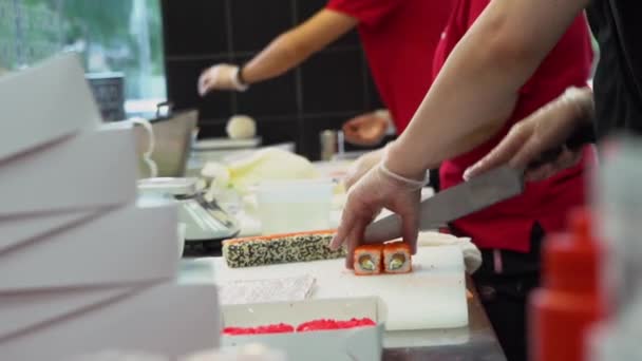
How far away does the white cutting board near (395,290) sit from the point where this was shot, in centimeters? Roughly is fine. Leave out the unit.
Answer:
174
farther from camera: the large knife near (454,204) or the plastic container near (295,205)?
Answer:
plastic container
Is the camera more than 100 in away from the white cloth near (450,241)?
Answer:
No
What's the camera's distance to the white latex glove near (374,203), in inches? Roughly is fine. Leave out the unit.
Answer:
72
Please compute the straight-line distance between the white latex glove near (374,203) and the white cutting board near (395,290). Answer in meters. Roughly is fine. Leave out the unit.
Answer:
0.13
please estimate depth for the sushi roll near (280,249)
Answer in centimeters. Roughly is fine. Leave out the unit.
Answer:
195
